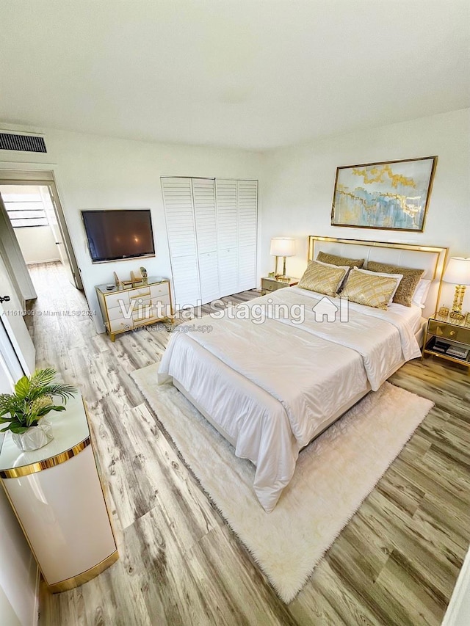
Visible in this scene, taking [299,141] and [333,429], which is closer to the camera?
[333,429]

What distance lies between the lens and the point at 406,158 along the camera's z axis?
2.93m

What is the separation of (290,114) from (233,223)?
7.45ft

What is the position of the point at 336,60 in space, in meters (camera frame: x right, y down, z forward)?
(0.61, -1.51, 1.58)

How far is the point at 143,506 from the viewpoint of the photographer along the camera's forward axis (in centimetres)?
166

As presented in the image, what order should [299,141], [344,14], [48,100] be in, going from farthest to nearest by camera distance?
[299,141]
[48,100]
[344,14]

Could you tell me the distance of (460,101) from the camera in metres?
2.29

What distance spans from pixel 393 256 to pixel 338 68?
216cm

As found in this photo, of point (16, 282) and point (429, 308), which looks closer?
point (429, 308)

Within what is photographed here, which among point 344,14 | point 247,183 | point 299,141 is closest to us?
point 344,14

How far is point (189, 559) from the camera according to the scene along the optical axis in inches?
55.4

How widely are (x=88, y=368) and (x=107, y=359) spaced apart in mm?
228

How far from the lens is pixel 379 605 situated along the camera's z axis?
1.23m

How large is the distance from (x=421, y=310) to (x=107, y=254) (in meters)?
3.99

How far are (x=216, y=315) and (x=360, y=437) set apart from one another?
172 cm

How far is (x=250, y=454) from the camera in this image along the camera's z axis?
175 centimetres

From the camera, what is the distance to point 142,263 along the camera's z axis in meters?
3.99

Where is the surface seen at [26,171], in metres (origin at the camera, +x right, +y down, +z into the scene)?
(-2.30, -1.56, 2.92)

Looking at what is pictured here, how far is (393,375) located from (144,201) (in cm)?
383

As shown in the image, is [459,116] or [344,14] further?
[459,116]

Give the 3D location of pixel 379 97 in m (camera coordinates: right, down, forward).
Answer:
(1.18, -1.76, 2.16)

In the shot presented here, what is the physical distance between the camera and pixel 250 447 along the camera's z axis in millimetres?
1729

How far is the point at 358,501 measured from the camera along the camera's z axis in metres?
1.64
